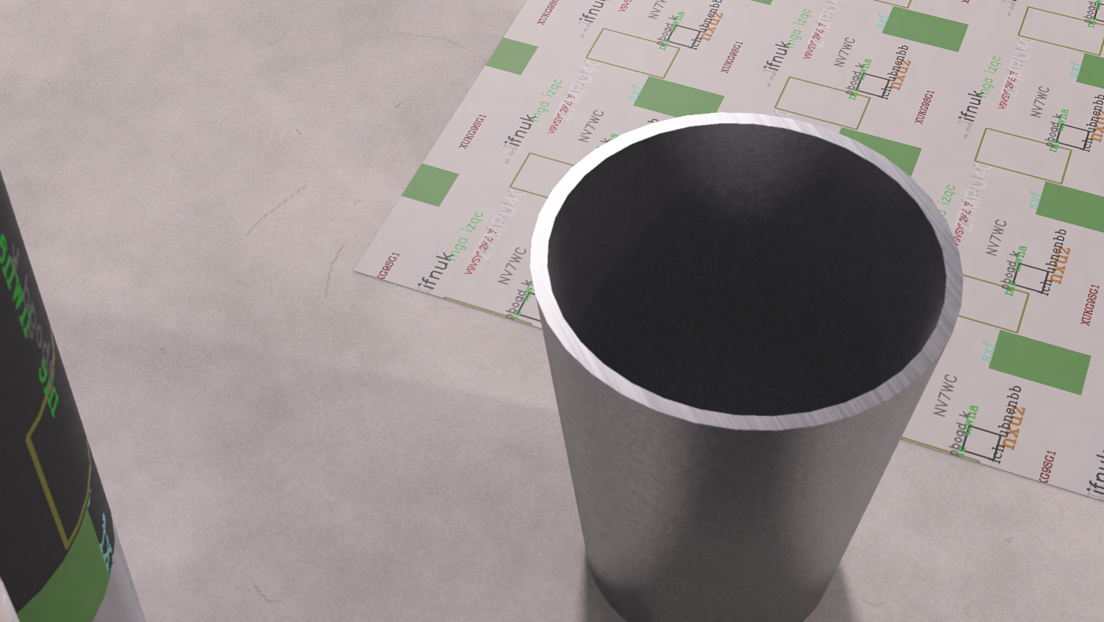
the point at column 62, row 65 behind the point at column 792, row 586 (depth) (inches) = 5.6
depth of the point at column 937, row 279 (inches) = 12.7
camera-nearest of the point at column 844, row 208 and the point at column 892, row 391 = point at column 892, row 391
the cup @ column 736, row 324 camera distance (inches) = 14.8
